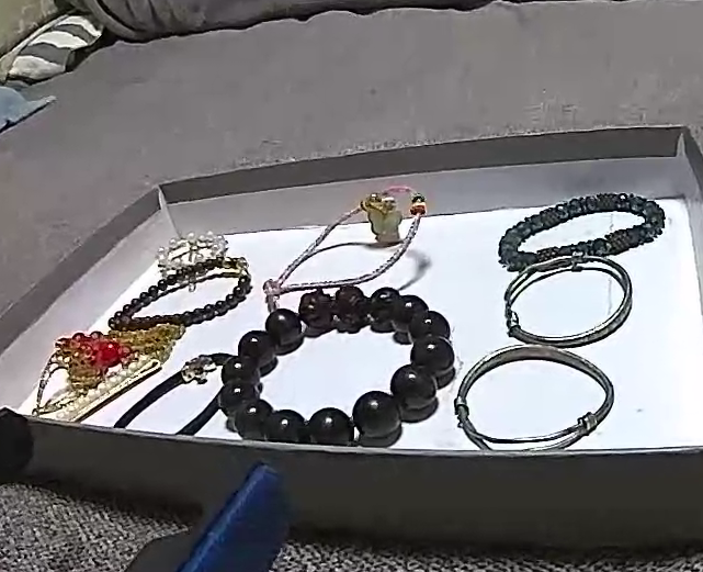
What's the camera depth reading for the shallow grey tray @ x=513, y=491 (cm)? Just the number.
14.3
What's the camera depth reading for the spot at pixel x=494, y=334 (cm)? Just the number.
23.4
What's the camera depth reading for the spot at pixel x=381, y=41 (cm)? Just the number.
67.0
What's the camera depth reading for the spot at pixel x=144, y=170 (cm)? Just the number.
51.2
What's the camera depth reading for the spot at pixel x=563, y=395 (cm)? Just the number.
19.7
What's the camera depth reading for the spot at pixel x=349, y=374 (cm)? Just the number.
23.9
